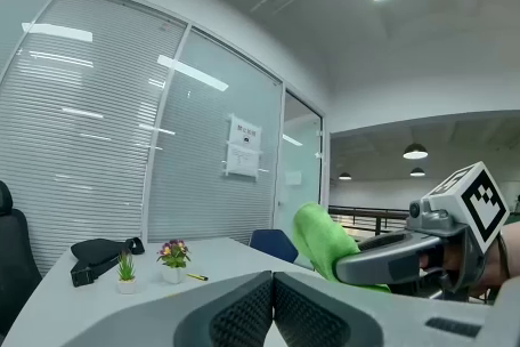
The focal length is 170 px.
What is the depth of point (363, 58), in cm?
229.2
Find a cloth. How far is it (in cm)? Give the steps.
Location: (325, 241)
Opposite edges: (306, 257), (339, 224)
Span in the image = √((339 - 306)² + (257 - 224)²) = 47 px
Physical span ≈ 4.7 cm
Depth = focal length · physical span / span in the image = 170 · 4.7 / 47 = 17.0 cm
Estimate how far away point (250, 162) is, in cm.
144.8
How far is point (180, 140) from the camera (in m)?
1.055
